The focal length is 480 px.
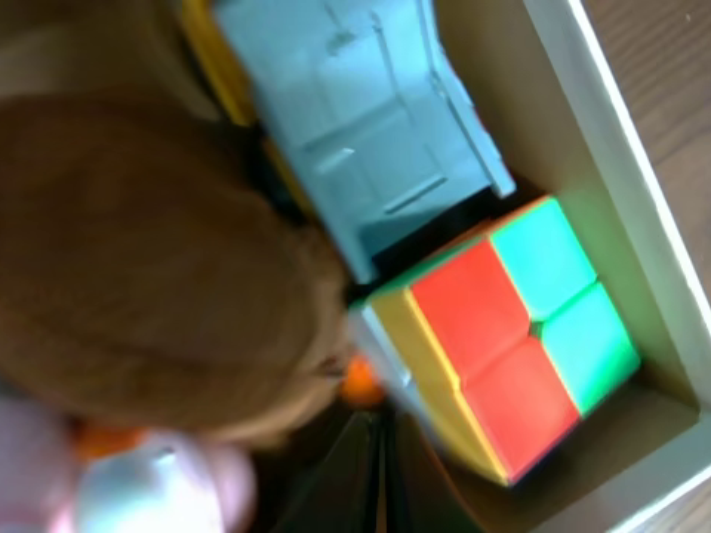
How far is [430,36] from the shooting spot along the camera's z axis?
4.04 inches

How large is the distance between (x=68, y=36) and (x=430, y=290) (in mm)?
151

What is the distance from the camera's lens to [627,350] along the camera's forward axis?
0.113 meters

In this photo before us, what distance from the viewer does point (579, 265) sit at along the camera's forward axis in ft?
0.356

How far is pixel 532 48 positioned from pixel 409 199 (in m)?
0.041

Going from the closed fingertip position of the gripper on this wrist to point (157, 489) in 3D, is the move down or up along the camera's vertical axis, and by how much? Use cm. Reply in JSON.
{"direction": "down", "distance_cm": 2.0}

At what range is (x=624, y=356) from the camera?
11.3 cm

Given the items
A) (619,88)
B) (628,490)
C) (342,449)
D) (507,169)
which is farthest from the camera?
(619,88)

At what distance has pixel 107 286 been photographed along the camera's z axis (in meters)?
0.104

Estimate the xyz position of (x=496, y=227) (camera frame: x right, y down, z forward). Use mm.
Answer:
(31, -9, 105)

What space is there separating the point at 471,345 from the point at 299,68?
6.9 centimetres

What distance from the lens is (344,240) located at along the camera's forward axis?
11.2 cm

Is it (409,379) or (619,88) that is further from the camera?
(619,88)

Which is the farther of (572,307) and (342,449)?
(572,307)

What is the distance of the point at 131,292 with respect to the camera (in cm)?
10.5

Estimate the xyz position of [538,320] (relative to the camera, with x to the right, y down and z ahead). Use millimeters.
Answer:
(41, 12, 106)

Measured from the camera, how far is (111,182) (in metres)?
0.107

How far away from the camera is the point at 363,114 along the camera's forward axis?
0.356 feet

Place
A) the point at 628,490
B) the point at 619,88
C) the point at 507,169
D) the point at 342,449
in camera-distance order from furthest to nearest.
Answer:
the point at 619,88
the point at 507,169
the point at 628,490
the point at 342,449

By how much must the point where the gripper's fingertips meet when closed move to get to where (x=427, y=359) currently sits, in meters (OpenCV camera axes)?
(0.013, -0.013, 0.010)

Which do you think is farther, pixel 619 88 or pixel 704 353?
pixel 619 88

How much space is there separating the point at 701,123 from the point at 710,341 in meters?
0.150

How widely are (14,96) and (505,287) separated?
169 millimetres

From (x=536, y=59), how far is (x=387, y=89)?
0.106ft

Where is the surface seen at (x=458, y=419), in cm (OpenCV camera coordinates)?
(2.3, 3.4, 10.7)

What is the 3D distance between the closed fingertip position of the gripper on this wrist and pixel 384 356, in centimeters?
2.3

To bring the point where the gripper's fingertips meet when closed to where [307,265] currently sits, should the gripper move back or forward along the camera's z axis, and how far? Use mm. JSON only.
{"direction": "forward", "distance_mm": 20}
